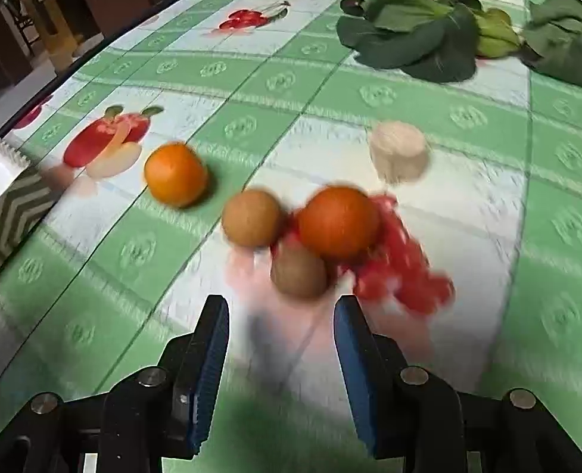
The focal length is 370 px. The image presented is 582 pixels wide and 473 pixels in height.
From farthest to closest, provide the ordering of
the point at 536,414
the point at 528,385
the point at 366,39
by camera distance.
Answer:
the point at 366,39 > the point at 528,385 > the point at 536,414

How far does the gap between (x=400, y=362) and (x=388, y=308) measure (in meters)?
0.06

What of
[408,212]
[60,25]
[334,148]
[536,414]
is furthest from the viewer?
[60,25]

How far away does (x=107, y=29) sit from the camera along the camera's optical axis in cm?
133.4

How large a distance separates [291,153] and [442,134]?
8.6 cm

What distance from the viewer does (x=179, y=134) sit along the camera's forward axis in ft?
0.75

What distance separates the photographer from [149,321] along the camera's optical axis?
0.506 feet

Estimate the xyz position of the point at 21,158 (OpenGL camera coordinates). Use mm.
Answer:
(-177, 49, -191)

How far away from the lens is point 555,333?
0.12 metres

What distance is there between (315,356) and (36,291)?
0.16m

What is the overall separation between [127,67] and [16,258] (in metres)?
0.23

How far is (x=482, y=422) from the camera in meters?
0.06

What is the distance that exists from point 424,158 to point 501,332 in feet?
0.28

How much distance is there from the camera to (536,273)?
0.437 feet

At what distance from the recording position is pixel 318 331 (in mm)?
140

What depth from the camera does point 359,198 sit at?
0.14 m

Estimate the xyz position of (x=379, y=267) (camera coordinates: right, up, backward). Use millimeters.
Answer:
(37, -13, -151)

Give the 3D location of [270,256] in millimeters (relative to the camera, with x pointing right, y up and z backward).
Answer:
(-9, -9, -163)

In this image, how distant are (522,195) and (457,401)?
0.13 metres

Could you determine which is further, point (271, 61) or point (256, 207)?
point (271, 61)

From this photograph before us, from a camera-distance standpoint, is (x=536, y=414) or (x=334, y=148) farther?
(x=334, y=148)

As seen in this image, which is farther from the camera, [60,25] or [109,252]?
[60,25]

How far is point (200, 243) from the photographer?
0.17 meters
